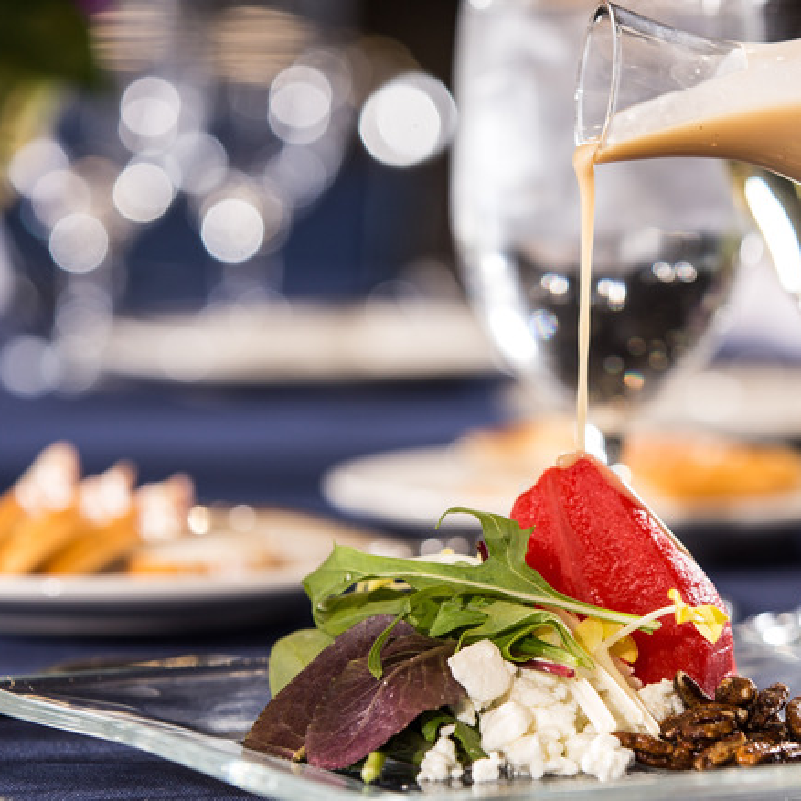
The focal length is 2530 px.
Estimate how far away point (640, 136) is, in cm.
57.1
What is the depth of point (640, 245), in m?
0.726
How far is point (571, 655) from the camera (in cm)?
52.7
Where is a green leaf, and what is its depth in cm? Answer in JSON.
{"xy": [459, 576], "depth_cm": 53.8}
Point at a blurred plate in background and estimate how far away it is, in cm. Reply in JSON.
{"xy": [505, 478], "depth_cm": 87.4}
